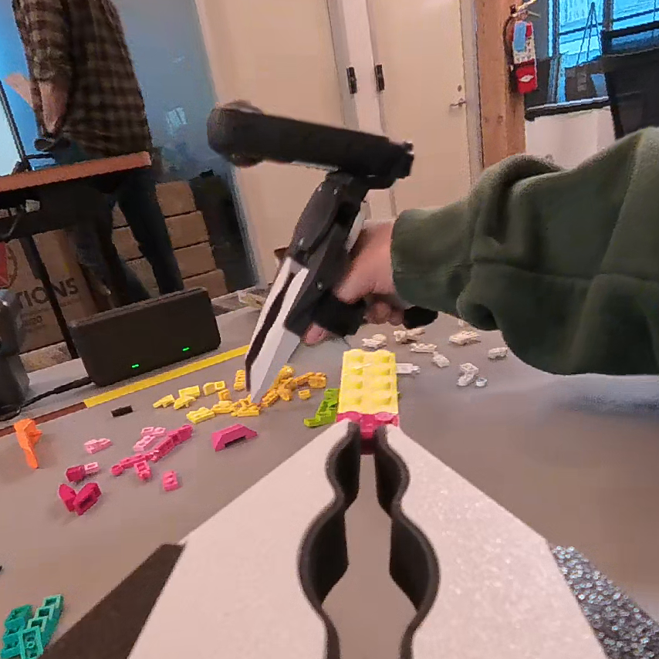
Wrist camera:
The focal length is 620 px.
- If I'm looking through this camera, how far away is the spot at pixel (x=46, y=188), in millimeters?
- 1738 mm
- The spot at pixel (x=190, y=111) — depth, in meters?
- 4.285 m
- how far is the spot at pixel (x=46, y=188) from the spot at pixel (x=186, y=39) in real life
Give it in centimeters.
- 278.2 cm
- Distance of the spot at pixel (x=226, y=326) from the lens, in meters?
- 0.729 m
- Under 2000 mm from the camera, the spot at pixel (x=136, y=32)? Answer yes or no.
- No
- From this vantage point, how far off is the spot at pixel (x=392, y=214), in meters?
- 5.120 m
